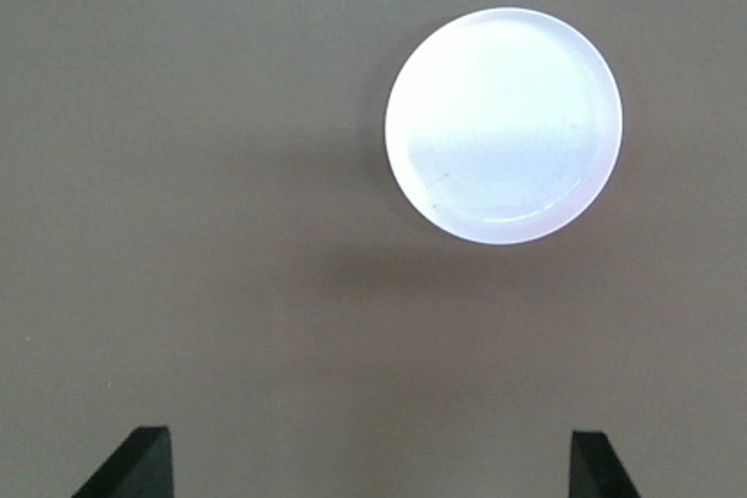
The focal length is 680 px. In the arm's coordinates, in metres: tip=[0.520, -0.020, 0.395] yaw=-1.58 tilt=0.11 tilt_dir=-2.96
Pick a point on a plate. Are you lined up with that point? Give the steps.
Plate: at (501, 125)
Going straight down, the gripper lands at: (393, 167)
Offset right in the picture ~ 0.087 m
Offset up in the picture ~ 0.031 m
Picture right, in the arm's axes = (cos(yaw), sin(yaw)) = (cos(-1.58), sin(-1.58)) = (-0.009, -1.000)
Picture up, in the arm's axes = (-sin(yaw), cos(yaw)) = (1.000, -0.009)
Move = offset right * picture right + offset up * picture up = 0.087 * (-0.009, -1.000) + 0.031 * (1.000, -0.009) = (0.030, -0.087) m
Goal = tip + move = (0.520, -0.020) + (0.030, -0.087) = (0.550, -0.107) m
Length of the move = sqrt(0.030**2 + (-0.087)**2) = 0.092 m
Lined up (within 0.02 m)? 0.092 >= 0.02, so no
